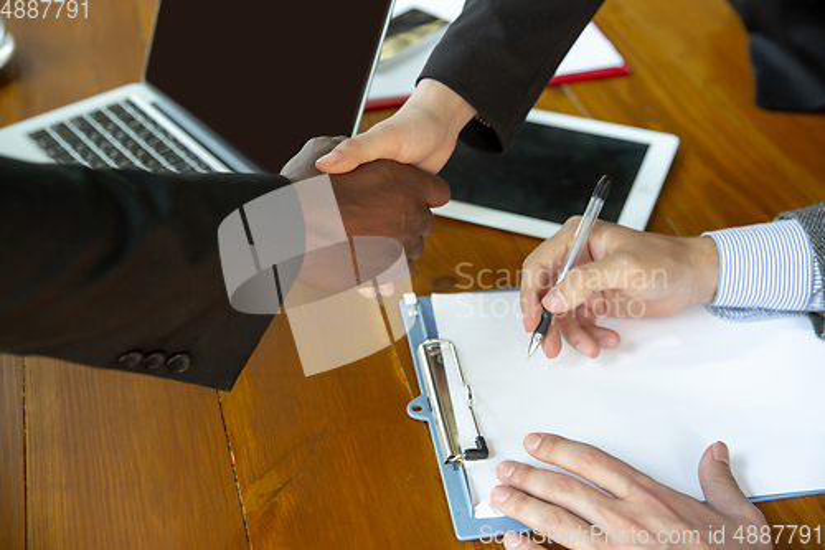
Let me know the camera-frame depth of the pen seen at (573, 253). 81.9 cm
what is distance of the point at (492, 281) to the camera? 88.9 cm
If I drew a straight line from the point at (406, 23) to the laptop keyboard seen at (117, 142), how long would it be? 38.4 cm
